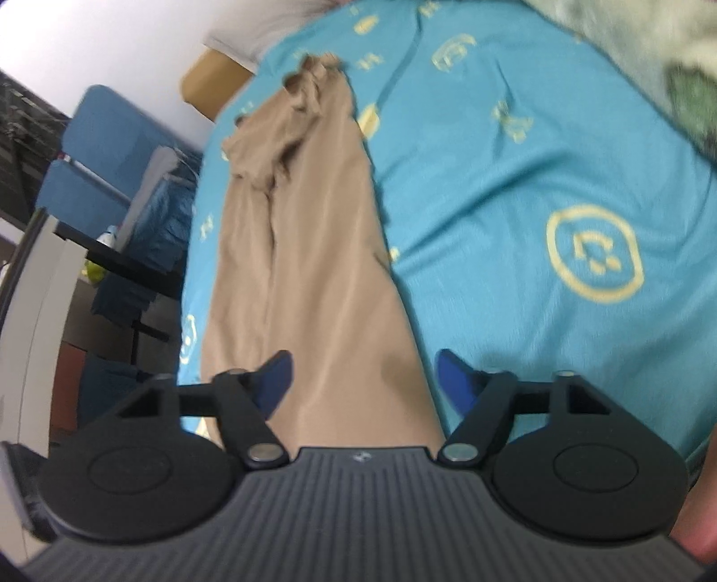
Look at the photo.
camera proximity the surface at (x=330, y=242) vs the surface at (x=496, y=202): surface at (x=496, y=202)
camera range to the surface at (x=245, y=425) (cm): 6.6
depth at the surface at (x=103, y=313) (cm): 111.1
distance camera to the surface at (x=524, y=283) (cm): 19.5
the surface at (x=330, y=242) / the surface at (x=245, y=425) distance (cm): 22.9
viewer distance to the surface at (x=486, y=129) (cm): 27.5
